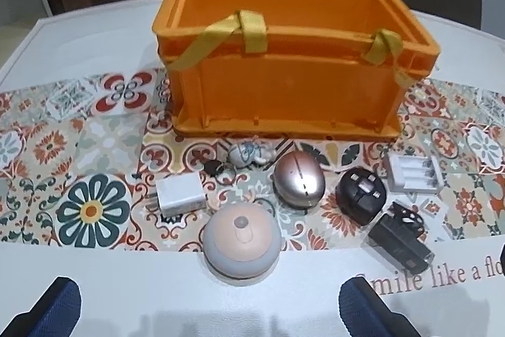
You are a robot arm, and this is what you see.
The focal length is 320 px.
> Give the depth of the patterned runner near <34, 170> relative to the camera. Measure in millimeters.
roughly 375 millimeters
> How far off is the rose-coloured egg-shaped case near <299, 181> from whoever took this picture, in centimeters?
roughly 30 centimeters
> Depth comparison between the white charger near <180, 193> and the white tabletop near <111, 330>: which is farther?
the white charger
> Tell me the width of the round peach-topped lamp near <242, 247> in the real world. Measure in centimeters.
roughly 7 centimeters
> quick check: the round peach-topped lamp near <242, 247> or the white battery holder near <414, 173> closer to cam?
the round peach-topped lamp
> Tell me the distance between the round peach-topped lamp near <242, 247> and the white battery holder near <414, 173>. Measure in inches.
roughly 9 inches
